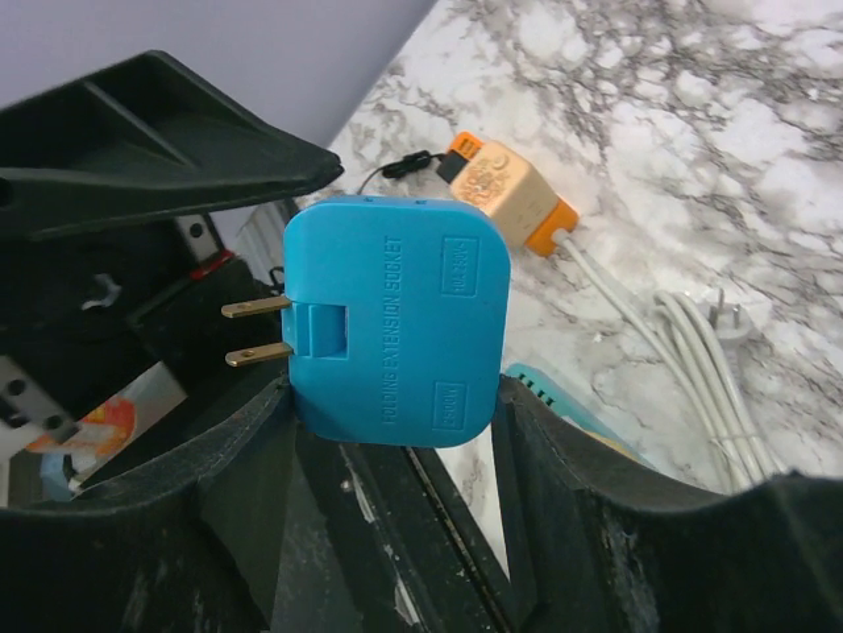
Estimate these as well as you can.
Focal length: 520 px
What depth does the camera see the plug at (495,181) at? 39.4 cm
Before I do anything, I need to know how wide the blue adapter is. 5.6 cm
From where this photo was taken, how far away is the blue adapter? 12.6 cm
